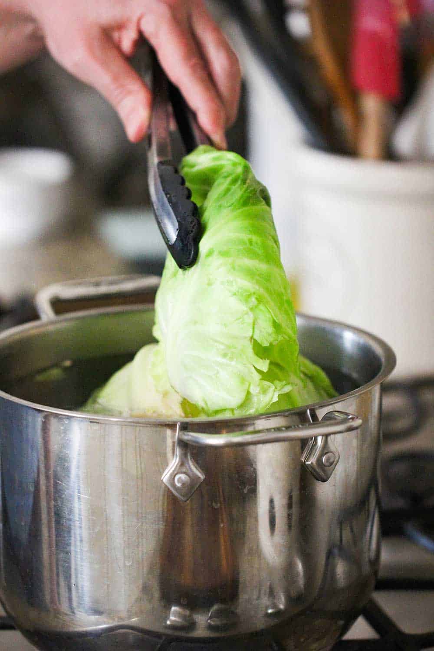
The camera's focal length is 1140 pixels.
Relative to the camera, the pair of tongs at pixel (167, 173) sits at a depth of 29in.
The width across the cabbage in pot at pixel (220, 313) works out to 4in.
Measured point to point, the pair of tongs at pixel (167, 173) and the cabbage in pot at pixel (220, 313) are 4in apart.
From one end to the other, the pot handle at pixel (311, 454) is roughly 4in.
